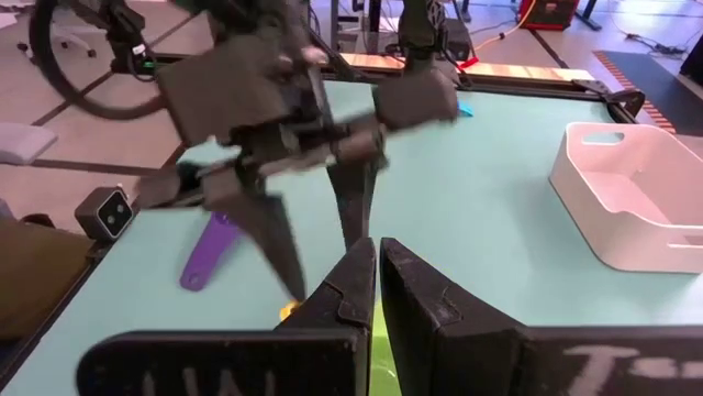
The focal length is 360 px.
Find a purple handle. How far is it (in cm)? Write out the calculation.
Location: (221, 232)
Edge pixels: (195, 246), (219, 259)
Size in the image = √((219 - 195)² + (259 - 246)²) = 27 px
Physical size ≈ 3.0 cm
Distance = focal length · physical size / size in the image = 360 · 3.0 / 27 = 40.0 cm
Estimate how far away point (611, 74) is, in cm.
301.1
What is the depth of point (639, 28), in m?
3.697
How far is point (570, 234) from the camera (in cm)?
43.6
